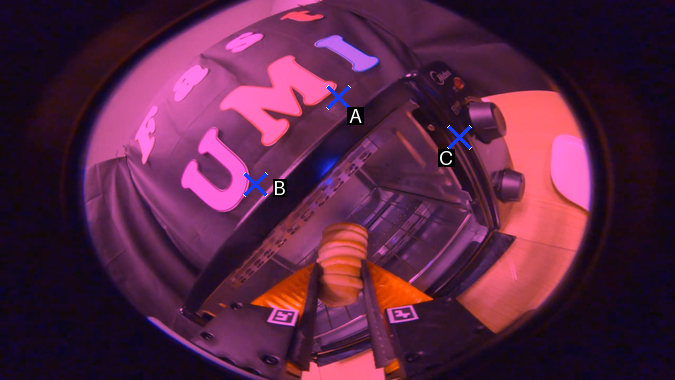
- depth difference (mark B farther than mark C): 45.5 cm
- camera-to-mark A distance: 51.5 cm
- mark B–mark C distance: 59.2 cm
